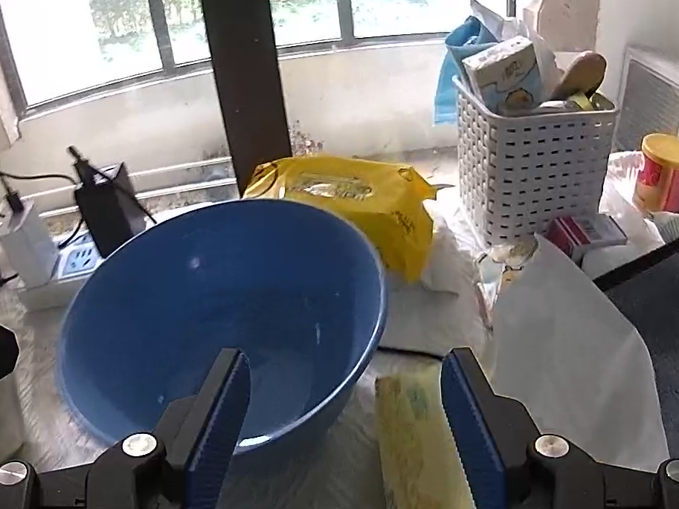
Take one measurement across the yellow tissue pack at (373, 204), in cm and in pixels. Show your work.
Physical size ≈ 12.2 cm
Opposite edges: (283, 158), (432, 235)
Size in the image = √((432 − 283)² + (235 − 158)²) = 168 px
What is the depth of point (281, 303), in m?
0.271
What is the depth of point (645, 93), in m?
1.670
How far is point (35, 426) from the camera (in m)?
0.235
